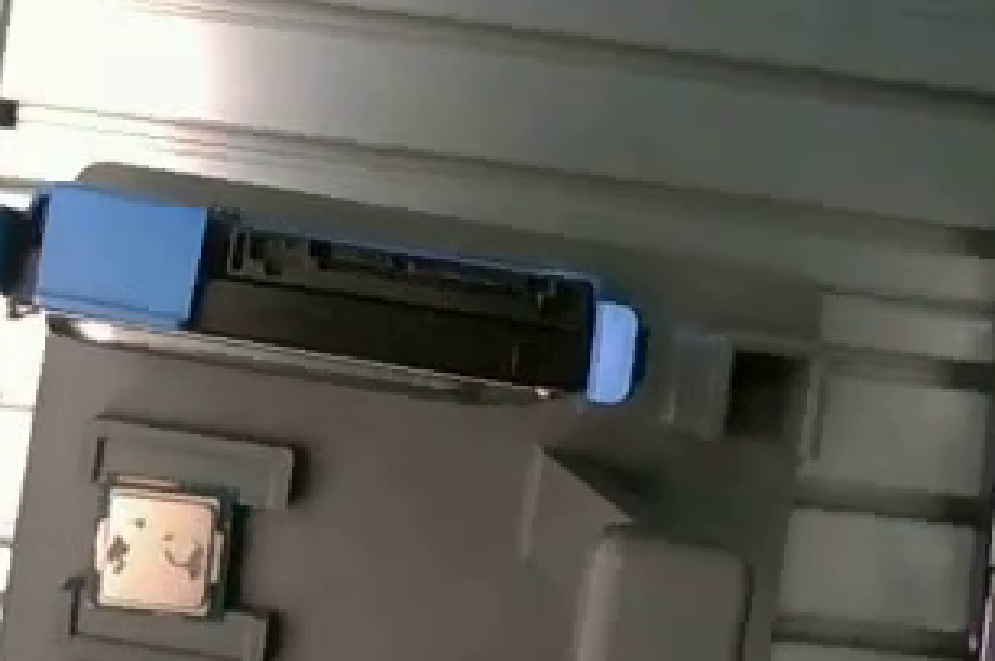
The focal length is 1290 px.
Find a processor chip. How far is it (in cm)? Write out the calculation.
Location: (160, 549)
Edge pixels: (94, 543), (223, 557)
Size in the image = sqrt((223 - 94)**2 + (557 - 543)**2) = 130 px
Real size ~ 3.5 cm
Distance from the camera = focal length * real size / size in the image = 1290 * 3.5 / 130 = 34.7 cm
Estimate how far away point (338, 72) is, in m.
0.373
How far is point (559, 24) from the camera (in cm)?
37.4
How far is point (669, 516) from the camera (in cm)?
37.0
